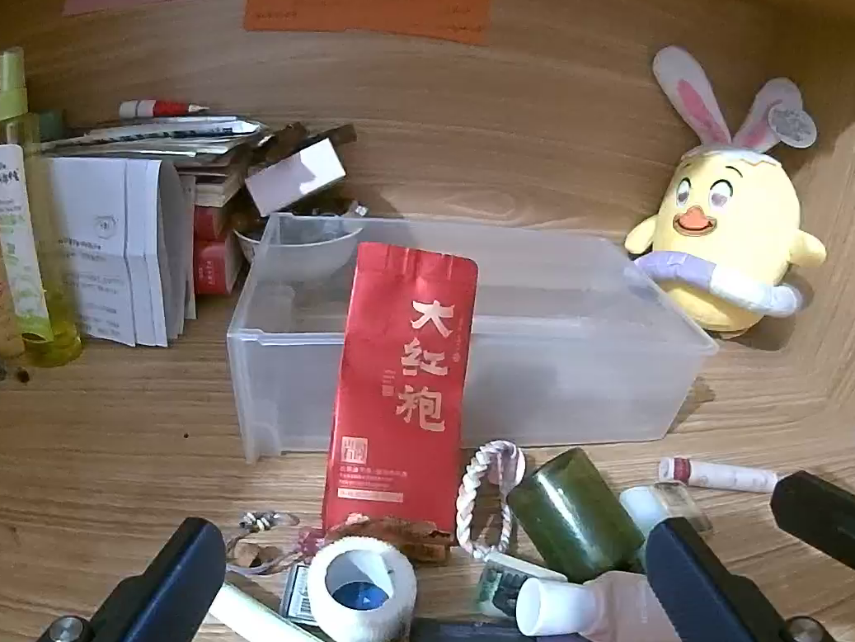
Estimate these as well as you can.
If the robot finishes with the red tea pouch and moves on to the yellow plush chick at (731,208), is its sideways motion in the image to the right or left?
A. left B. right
B
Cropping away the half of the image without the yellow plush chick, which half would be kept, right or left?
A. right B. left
A
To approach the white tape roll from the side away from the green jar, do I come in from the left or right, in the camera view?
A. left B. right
A
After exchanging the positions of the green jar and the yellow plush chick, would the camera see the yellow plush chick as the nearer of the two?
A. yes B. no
A
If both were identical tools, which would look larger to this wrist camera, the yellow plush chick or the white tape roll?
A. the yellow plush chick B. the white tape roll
B
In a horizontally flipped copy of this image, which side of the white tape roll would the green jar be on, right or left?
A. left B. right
A
